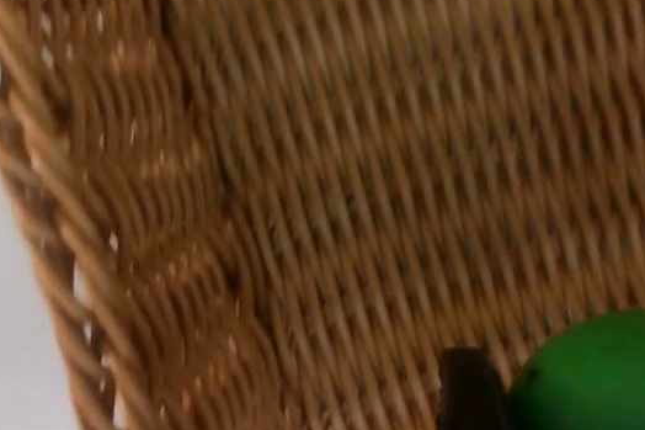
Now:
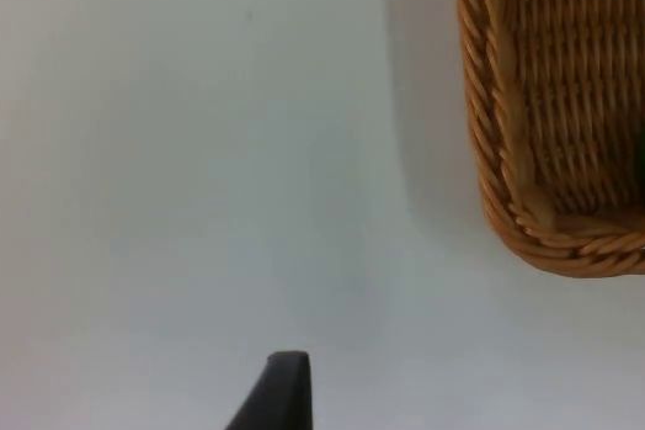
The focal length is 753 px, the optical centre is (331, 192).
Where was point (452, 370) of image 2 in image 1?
out of view
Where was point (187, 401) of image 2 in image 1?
out of view
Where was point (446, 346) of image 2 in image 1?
out of view
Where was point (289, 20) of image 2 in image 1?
out of view
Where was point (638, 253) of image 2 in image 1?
out of view
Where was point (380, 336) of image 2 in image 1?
out of view
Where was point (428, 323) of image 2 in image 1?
out of view
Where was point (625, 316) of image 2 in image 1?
out of view
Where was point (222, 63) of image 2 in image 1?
out of view
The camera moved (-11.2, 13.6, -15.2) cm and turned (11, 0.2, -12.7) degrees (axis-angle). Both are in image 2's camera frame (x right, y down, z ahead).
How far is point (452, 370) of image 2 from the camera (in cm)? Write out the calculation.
In image 1: out of view, so can't triangulate
Depth ≈ 31.8 cm
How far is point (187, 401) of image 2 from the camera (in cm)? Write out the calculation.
In image 1: out of view, so can't triangulate
Depth ≈ 31.7 cm
